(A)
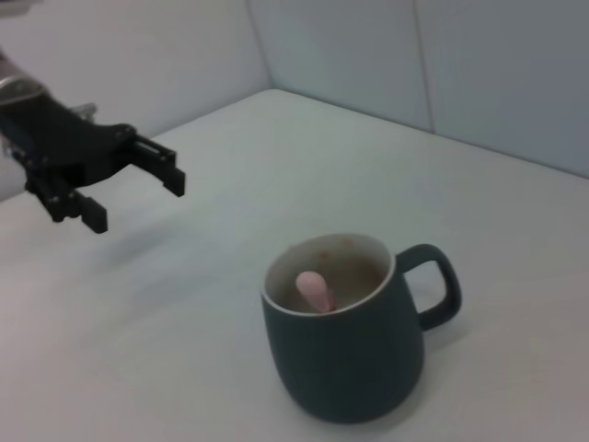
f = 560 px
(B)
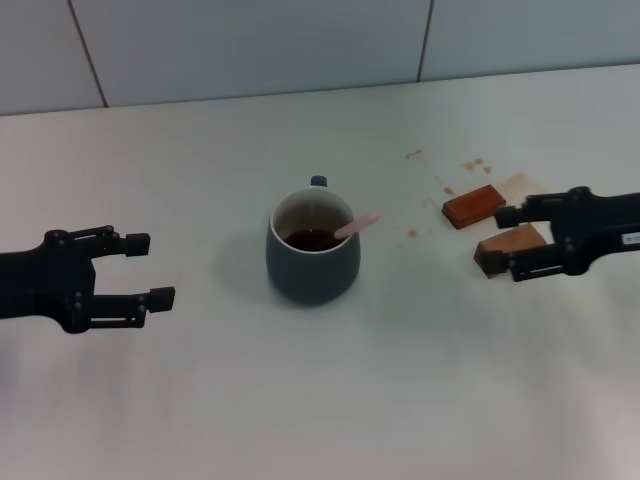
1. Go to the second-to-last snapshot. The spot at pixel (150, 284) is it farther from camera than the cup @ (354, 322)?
Yes
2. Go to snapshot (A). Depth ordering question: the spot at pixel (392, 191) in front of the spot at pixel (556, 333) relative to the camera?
No
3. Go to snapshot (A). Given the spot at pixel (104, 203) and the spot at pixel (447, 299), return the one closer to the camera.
spot at pixel (447, 299)
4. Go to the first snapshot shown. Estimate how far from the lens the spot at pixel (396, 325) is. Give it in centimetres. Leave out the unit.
33.5
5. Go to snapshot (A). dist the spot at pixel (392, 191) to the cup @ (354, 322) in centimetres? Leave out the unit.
27.7
